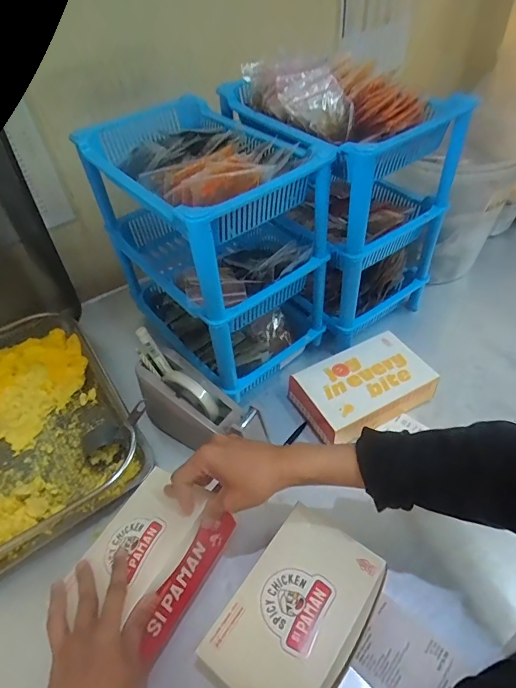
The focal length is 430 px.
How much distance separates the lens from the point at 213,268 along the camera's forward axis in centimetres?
46.3

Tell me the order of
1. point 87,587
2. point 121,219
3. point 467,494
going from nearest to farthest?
point 467,494, point 87,587, point 121,219

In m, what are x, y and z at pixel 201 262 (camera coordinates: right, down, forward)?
(-0.059, -0.086, 0.457)

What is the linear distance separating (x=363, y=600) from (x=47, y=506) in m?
0.397

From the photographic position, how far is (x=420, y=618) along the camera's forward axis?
45.7 cm

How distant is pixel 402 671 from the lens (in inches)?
16.75

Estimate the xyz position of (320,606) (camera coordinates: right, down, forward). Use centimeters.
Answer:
(6.1, 25.5, 42.2)

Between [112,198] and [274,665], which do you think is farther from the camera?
[112,198]

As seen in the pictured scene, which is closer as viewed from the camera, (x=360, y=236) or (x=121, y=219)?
(x=360, y=236)

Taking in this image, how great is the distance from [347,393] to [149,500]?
28.3 centimetres

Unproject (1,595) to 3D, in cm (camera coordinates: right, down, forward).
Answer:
(-29.6, 29.0, 50.1)

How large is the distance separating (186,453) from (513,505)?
42.0cm

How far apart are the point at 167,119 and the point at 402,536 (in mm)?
634

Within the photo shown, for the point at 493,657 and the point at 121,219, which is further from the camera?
the point at 121,219

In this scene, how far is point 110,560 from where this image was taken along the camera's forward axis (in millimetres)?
452

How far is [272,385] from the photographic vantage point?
0.674 meters

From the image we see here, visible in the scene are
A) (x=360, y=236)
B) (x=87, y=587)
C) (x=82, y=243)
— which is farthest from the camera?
(x=82, y=243)

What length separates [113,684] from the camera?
349mm

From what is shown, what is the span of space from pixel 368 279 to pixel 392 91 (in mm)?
270

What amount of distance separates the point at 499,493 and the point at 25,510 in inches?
20.94

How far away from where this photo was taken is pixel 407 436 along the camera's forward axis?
1.333 ft

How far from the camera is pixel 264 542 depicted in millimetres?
526

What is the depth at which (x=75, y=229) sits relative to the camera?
2.540ft
